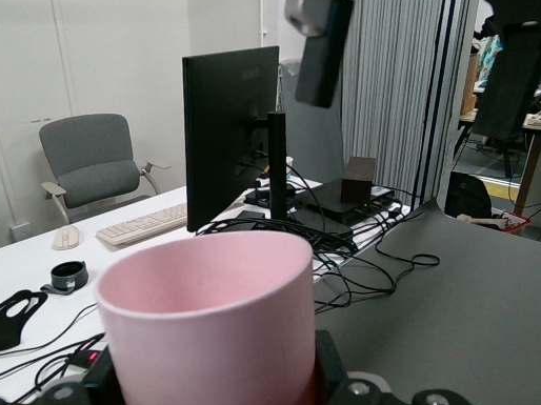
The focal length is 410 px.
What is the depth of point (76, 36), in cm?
205.5
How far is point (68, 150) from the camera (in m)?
1.991
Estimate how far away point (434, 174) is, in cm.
113.5
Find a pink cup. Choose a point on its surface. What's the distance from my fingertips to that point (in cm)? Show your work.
Where the fingertips would meet: pixel (225, 365), depth ≈ 16.4 cm
Pink cup: pixel (208, 315), depth ≈ 9.5 cm
Forward = object depth − fingertip depth = 9.5 − 16.4 = -6.9 cm
Right of the fingertips ≈ 0.1 cm
Down from the fingertips ≈ -3.8 cm
Total distance = √(forward² + right² + down²) = √((-6.9)² + 0.1² + (-3.8)²) = 7.9 cm
